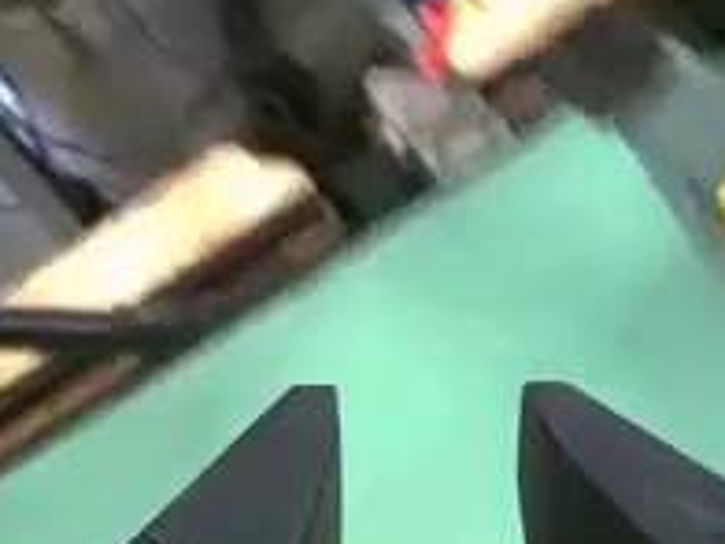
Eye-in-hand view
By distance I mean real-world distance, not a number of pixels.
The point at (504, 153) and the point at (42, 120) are 147 cm apart.
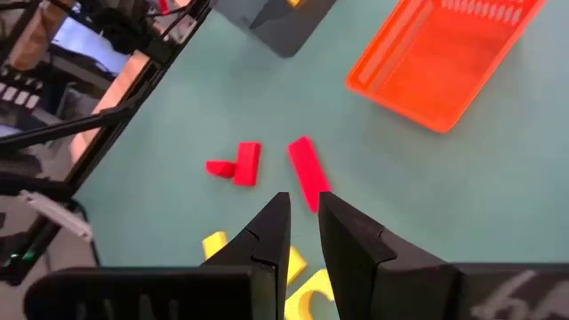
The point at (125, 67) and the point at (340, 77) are 57 cm apart.
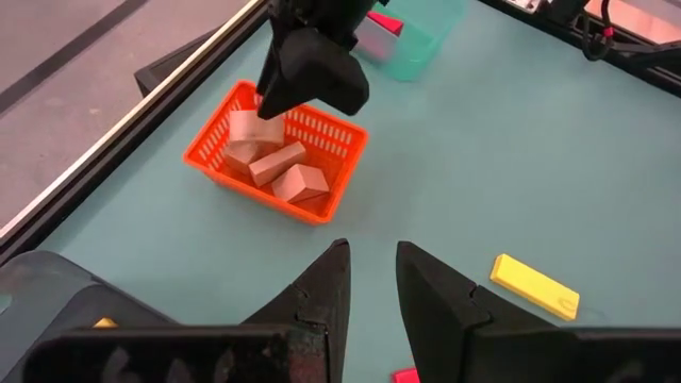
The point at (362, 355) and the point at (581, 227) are 30 cm apart.
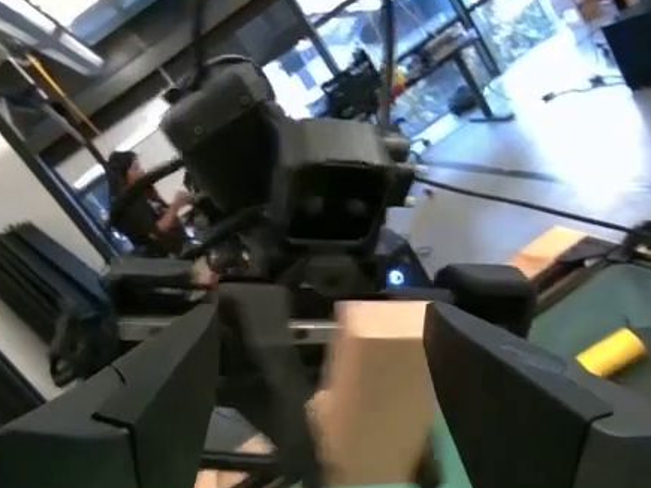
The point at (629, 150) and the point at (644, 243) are 255 cm apart.
